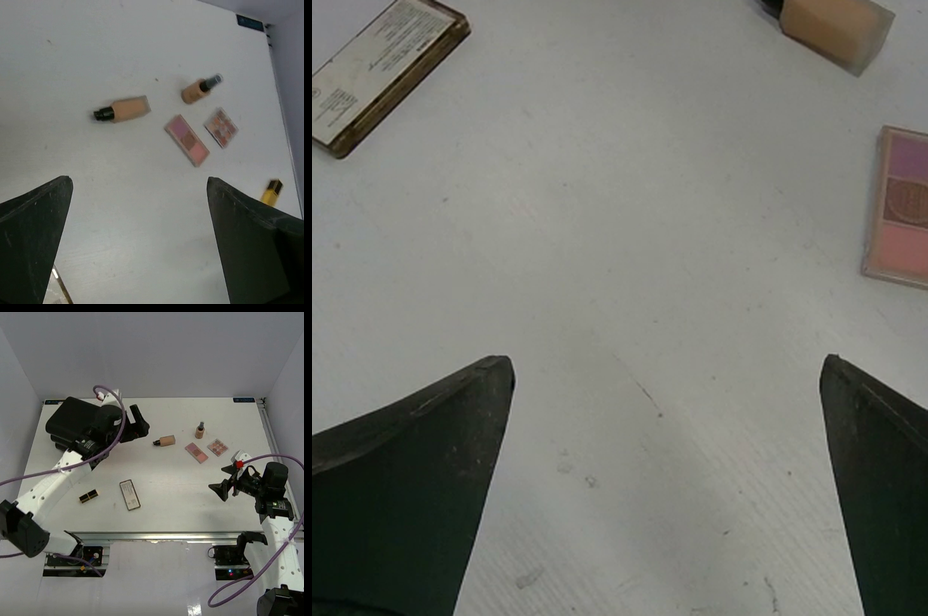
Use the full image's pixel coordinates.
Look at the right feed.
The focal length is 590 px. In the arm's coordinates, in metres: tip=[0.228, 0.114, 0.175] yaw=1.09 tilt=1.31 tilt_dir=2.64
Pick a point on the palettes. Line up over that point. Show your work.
Palettes: pixel (909, 206)
Going straight down, the gripper lands at: (662, 470)
Gap right in the image ~ 0.145 m
Gap up in the image ~ 0.154 m
Image right, in the arm's axes = (cos(yaw), sin(yaw)) = (cos(1.09), sin(1.09)) = (0.462, 0.887)
Image up, in the arm's axes = (-sin(yaw), cos(yaw)) = (-0.887, 0.462)
Move = gap right * image right + gap up * image up = 0.145 * (0.462, 0.887) + 0.154 * (-0.887, 0.462) = (-0.070, 0.200) m
Goal = tip + move = (0.228, 0.114) + (-0.070, 0.200) = (0.158, 0.314) m
Length of the move = sqrt((-0.070)**2 + 0.200**2) = 0.212 m
Lined up before the move (within 0.02 m)? 0.212 >= 0.02, so no
